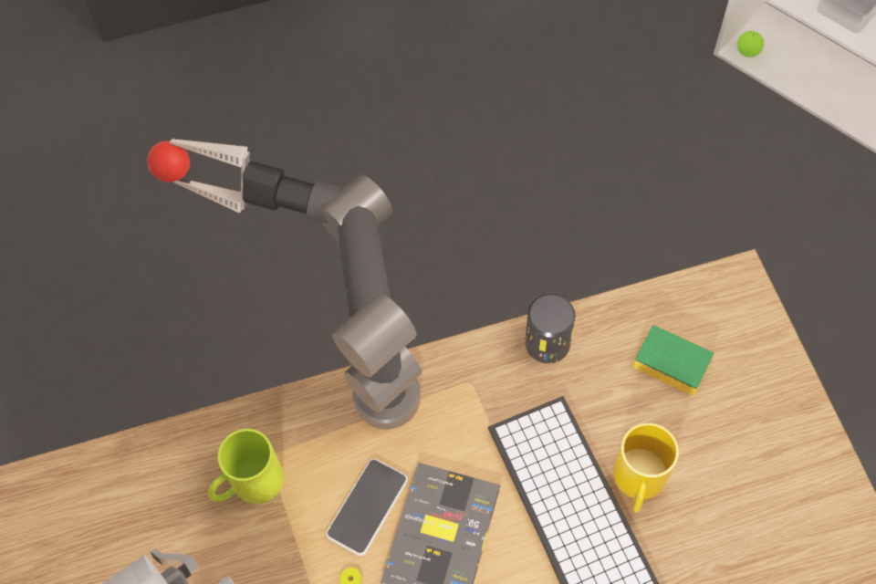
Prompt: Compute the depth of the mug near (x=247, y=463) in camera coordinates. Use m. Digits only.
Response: 1.77

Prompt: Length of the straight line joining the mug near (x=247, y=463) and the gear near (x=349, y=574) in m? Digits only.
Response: 0.24

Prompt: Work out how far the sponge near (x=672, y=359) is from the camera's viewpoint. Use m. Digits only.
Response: 1.80

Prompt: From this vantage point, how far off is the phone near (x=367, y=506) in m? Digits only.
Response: 1.73

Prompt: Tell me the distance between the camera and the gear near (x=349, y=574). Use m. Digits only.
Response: 1.68

